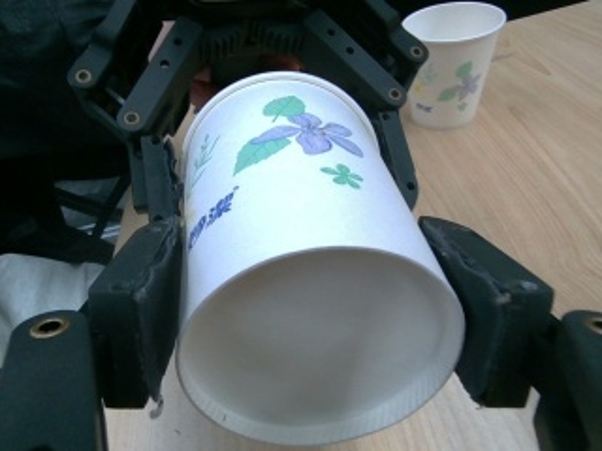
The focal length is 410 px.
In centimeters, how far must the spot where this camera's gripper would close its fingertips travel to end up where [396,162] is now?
5.8

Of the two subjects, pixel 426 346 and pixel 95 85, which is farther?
pixel 95 85

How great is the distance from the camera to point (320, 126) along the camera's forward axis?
9.4 centimetres

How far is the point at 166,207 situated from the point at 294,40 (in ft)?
0.274

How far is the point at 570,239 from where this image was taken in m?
0.260

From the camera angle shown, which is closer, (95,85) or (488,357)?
(488,357)

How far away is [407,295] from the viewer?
0.076m

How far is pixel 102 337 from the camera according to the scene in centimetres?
6.7

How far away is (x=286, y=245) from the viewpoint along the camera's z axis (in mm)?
67

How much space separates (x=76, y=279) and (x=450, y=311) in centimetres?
35.7

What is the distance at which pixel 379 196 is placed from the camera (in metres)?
0.083

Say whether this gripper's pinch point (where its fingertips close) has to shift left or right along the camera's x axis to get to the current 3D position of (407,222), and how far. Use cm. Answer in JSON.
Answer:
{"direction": "right", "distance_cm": 2.1}

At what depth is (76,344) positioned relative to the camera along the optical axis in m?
0.061

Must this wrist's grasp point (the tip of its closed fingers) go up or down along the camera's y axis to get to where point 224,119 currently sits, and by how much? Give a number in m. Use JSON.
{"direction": "up", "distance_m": 0.035}

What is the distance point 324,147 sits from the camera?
0.089m

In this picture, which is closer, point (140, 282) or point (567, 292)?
point (140, 282)

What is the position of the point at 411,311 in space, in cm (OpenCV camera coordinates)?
(2.0, 1.6, 7.8)

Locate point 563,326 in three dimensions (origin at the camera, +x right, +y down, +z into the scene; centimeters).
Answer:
(4.1, 1.6, 6.8)

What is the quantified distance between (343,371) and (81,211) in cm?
136.0

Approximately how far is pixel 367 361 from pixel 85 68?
133 millimetres

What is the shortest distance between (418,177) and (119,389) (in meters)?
0.286

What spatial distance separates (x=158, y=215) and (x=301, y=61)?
0.088 m

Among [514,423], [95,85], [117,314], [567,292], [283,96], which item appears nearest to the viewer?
[117,314]

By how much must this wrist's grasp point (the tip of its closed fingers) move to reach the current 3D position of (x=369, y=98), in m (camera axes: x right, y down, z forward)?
(0.027, -0.055, 0.045)

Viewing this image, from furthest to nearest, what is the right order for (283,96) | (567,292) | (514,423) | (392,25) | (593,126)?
(593,126), (567,292), (514,423), (392,25), (283,96)

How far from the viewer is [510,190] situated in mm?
296

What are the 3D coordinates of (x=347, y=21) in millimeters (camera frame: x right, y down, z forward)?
(19, -84, 169)
